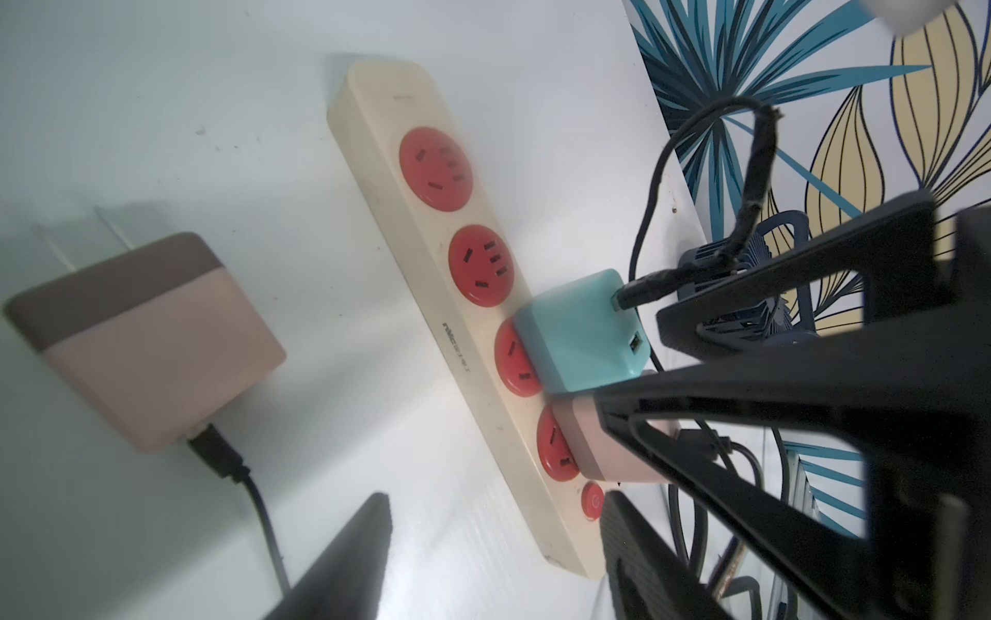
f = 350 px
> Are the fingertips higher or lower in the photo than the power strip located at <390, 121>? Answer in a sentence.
The fingertips are lower in the photo.
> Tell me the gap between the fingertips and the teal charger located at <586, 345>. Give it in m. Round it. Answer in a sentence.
The gap from the gripper tips to the teal charger located at <586, 345> is around 0.07 m.
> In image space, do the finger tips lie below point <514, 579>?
No.
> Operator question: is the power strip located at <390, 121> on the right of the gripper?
no
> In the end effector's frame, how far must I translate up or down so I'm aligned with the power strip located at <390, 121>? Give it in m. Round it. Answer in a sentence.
In the gripper's own frame, the vertical correction needed to align with the power strip located at <390, 121> is 0.09 m up.
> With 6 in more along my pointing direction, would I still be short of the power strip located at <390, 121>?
no
